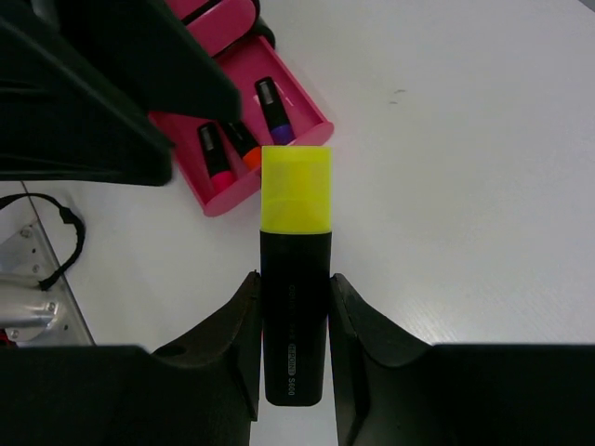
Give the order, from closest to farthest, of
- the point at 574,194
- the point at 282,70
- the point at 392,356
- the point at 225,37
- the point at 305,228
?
the point at 392,356
the point at 305,228
the point at 574,194
the point at 225,37
the point at 282,70

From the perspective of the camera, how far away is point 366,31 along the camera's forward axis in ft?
1.503

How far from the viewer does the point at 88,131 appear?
0.319 ft

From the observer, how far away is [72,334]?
44.4 centimetres

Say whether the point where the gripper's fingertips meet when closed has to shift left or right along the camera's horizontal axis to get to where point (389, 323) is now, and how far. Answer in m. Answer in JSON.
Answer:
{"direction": "right", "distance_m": 0.024}

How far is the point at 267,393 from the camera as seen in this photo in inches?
5.76

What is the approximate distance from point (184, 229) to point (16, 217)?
0.863ft

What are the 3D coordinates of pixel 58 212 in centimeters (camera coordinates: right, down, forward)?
(-33.9, -2.1, 49.9)

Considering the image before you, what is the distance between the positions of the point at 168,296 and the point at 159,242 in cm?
7.0

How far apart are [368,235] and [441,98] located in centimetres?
18.1

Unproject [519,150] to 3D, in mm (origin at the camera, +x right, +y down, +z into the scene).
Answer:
(229, -82, 386)

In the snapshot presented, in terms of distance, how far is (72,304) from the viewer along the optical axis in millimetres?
460

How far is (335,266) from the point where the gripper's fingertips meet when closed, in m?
0.258

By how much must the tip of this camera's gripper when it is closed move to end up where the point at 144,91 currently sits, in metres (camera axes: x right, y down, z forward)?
(-0.064, -0.078, 0.003)

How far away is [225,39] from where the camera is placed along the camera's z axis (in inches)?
16.12

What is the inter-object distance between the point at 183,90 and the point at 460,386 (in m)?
0.150

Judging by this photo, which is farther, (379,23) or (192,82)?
(379,23)

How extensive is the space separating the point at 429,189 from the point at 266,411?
0.968ft

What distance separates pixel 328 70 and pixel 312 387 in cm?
40.8

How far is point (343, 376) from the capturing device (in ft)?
0.297

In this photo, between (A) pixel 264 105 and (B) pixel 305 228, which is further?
(A) pixel 264 105

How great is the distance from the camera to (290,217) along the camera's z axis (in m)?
0.132

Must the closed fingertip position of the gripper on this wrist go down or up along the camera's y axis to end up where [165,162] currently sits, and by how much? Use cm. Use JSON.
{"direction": "up", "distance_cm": 4.0}

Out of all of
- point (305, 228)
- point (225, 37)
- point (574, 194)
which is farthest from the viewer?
point (225, 37)

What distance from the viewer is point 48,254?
478 millimetres

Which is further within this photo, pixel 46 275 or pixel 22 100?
pixel 46 275

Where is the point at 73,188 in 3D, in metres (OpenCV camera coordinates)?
(-0.320, -0.055, 0.504)
